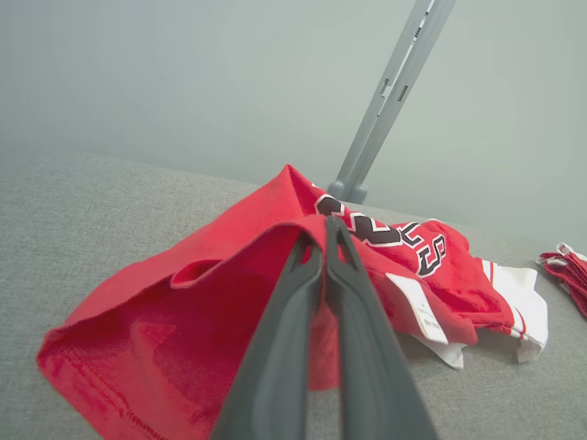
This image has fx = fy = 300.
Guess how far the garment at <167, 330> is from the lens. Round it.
7 inches

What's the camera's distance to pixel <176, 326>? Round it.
7 inches

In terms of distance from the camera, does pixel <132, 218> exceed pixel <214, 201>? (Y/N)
N

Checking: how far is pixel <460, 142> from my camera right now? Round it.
28 inches

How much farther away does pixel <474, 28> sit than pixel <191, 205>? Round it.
10 inches

